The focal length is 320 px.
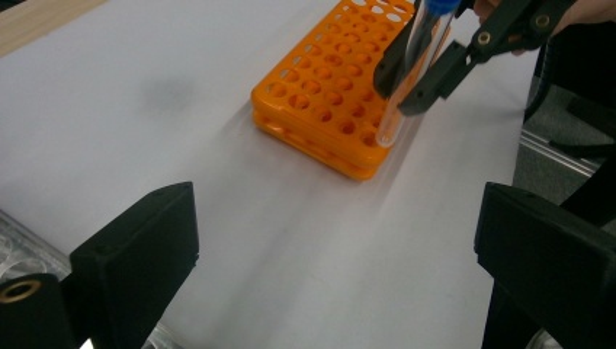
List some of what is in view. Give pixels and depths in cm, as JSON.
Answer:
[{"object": "orange rack", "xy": [327, 93], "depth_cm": 27.8}]

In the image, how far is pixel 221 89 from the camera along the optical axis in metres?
0.327

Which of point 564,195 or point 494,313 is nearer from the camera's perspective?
point 494,313

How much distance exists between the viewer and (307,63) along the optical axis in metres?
0.298

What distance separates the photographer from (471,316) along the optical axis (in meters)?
0.242

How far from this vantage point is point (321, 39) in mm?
323

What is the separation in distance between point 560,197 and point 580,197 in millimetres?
880

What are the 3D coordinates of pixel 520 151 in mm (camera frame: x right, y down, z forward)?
(864, -88, 1258)

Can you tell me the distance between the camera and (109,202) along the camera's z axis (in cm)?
24.9

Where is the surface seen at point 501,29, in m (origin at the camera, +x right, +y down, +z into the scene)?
(0.091, -0.067, 0.144)

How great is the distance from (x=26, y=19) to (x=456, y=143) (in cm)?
51.4

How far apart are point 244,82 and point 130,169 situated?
0.474ft

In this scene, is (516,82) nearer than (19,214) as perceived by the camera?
No

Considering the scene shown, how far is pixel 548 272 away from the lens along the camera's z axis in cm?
6.9

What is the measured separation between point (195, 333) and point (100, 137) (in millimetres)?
190

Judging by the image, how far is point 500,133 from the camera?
35.1 centimetres

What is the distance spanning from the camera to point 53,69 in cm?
31.1

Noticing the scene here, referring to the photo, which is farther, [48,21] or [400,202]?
[48,21]
